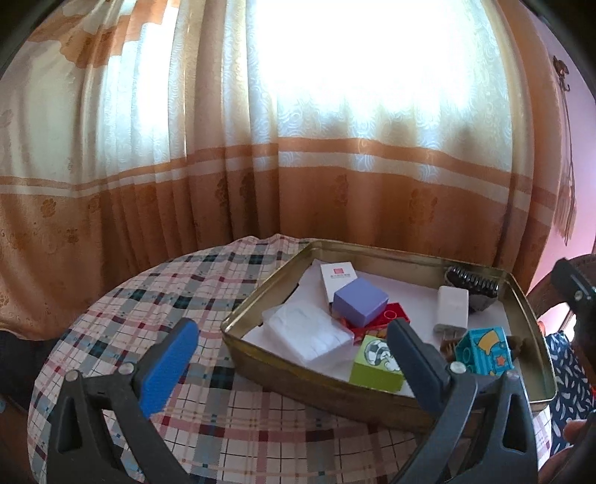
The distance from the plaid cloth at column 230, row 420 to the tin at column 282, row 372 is 64 millimetres.
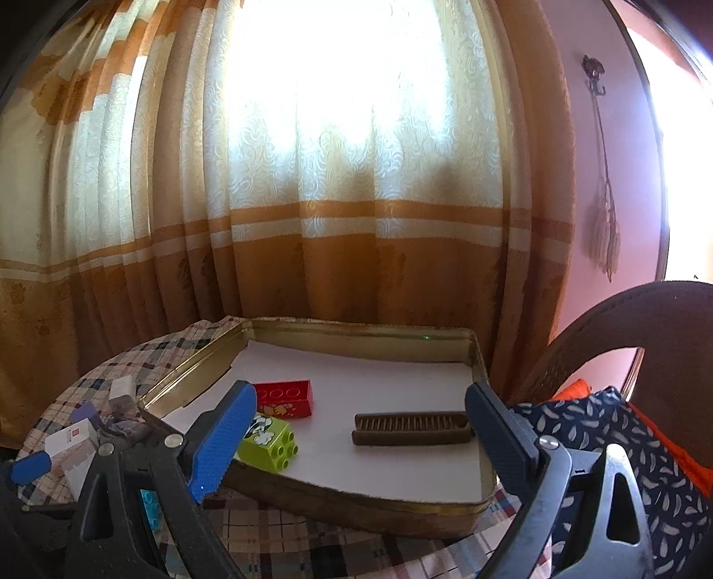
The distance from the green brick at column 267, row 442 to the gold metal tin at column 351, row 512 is 77 millimetres.
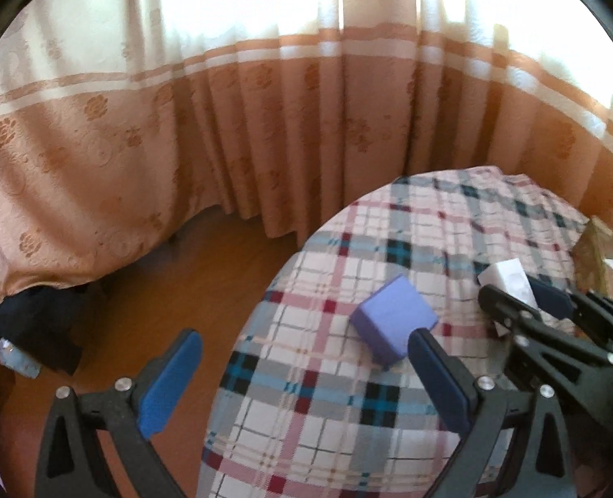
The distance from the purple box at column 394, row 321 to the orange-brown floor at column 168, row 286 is 1018 millimetres.
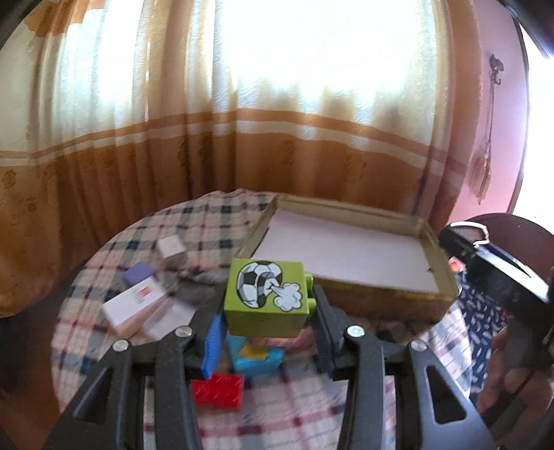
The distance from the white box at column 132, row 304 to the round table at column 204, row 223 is 216 millimetres.
